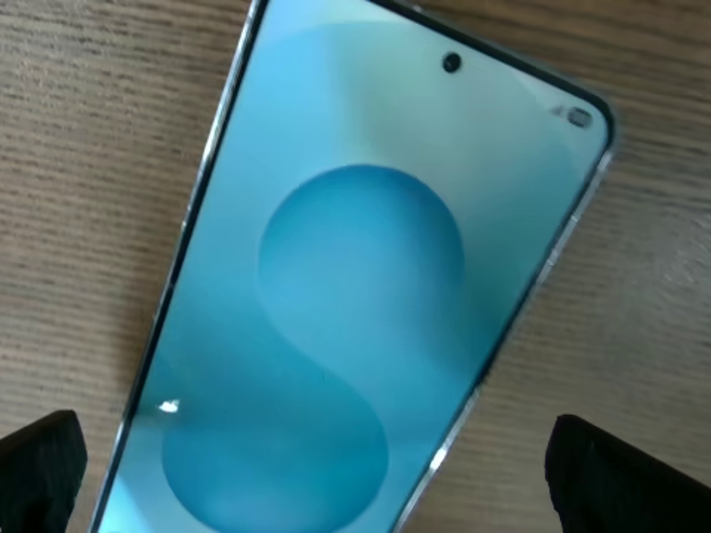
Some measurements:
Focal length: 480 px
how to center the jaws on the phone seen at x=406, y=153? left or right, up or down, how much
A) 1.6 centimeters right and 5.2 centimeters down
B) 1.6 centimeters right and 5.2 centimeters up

B

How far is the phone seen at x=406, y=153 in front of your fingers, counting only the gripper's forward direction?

1.8 centimeters.

